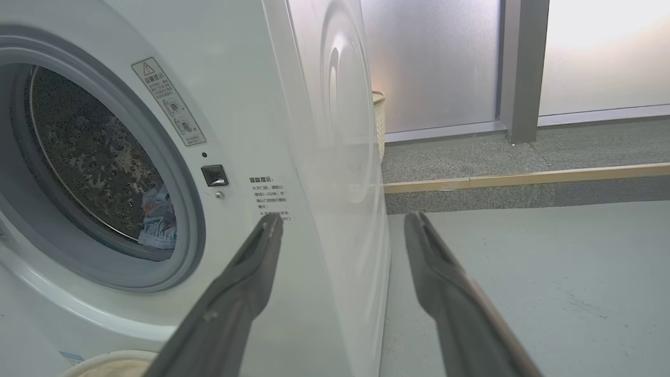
Between point 358,23 and point 573,194, the one lying at greater depth is point 573,194.
The Euclidean distance from point 155,246 to point 115,353 measures 0.165 m.
From where the picture was taken, point 291,62 is about 0.231 m away.
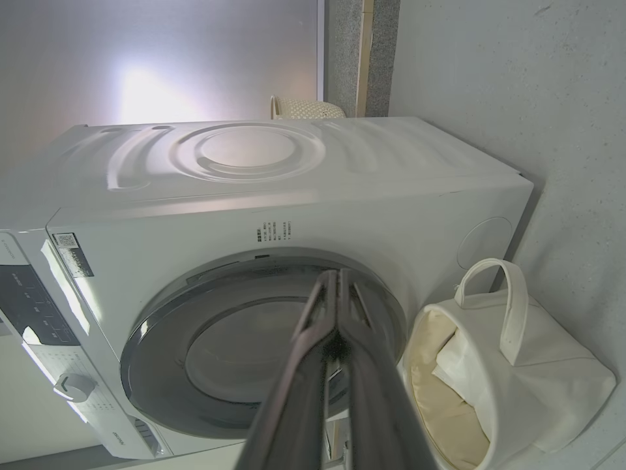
Between point 145,382 and point 620,130, the one lying at greater depth is point 145,382.
The Euclidean distance from point 537,209 to point 551,249 measures 0.067 m.
From where the picture was taken, point 537,209 is about 0.482 m away.
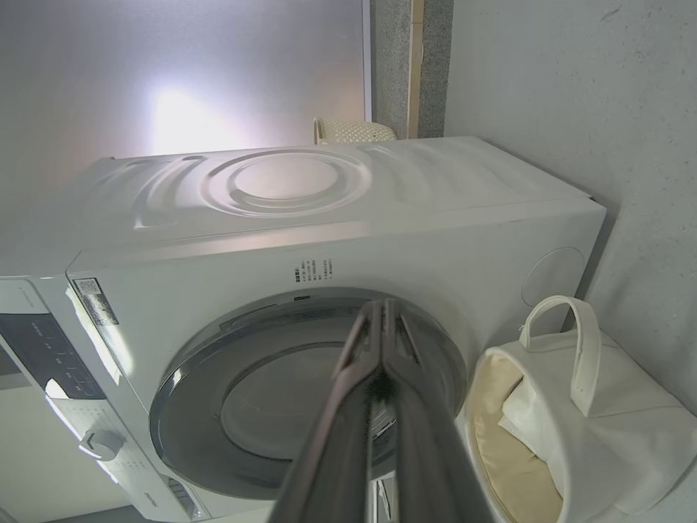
Between point 494,157 and point 128,288, the one lying at greater depth is point 494,157.
The Euclidean distance from point 128,288 to point 221,27 measures 0.885 m.
From where the picture was taken, point 406,285 is about 0.443 m away.
